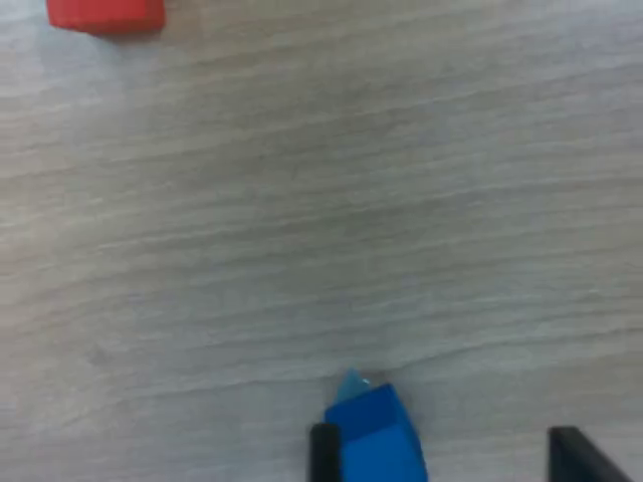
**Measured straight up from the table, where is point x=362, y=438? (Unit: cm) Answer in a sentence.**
Relative to the table, the height of point x=362, y=438 is 2.7 centimetres.

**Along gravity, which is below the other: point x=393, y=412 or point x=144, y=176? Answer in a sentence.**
The one that's lower is point x=144, y=176.

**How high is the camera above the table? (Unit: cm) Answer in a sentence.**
The camera is 19.3 centimetres above the table.

